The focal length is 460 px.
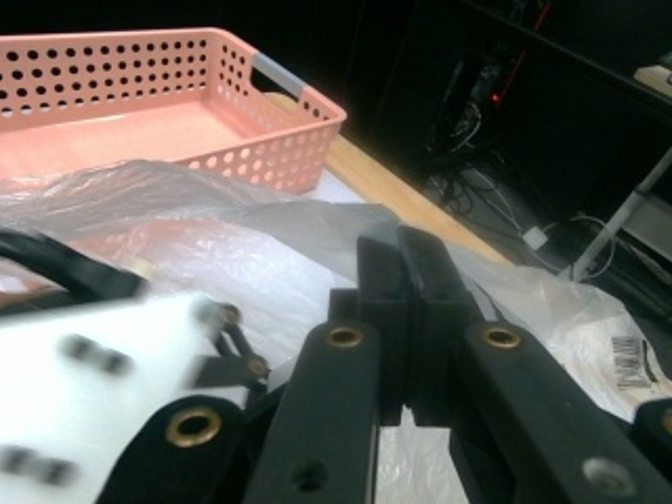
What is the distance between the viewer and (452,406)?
7.6 centimetres

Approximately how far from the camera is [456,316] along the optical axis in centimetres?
7.7

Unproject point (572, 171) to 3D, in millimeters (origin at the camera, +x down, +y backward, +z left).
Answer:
(-292, -1601, -854)

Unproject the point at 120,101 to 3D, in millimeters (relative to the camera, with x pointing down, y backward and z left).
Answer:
(-154, -476, 220)

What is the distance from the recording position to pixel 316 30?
1.34m

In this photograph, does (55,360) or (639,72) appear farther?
(639,72)

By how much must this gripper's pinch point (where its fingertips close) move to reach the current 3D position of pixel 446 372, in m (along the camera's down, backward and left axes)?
(0.014, 0.034, -0.005)

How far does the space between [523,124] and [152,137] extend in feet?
5.50

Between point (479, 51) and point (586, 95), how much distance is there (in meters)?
0.43

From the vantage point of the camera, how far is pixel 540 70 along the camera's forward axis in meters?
1.69

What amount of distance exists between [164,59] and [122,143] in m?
0.11

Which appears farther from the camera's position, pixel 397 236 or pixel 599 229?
pixel 599 229

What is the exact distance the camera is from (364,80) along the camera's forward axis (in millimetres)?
1411

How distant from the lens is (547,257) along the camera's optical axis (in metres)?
1.67

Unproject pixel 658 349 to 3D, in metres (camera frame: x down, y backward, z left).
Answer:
(0.322, -1.445, -1.064)

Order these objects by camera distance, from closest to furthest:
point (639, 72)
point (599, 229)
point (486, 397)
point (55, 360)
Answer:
point (486, 397), point (55, 360), point (639, 72), point (599, 229)

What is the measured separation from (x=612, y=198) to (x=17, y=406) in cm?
169.3

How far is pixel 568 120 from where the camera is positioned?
1.60m

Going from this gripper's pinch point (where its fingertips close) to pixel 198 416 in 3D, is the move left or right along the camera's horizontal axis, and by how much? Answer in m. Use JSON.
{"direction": "left", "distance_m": 0.032}

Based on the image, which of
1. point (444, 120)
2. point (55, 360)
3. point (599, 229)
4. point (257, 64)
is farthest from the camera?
point (444, 120)

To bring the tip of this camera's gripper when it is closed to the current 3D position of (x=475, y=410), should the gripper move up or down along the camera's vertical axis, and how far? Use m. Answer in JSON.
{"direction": "down", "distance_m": 0.018}

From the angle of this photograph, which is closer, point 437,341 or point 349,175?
point 437,341

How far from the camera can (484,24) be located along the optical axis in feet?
3.44

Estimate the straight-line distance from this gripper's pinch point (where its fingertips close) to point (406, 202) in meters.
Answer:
0.42

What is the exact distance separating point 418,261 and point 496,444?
39mm

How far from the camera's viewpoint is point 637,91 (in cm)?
86.6

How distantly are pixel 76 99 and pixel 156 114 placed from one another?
0.247 ft
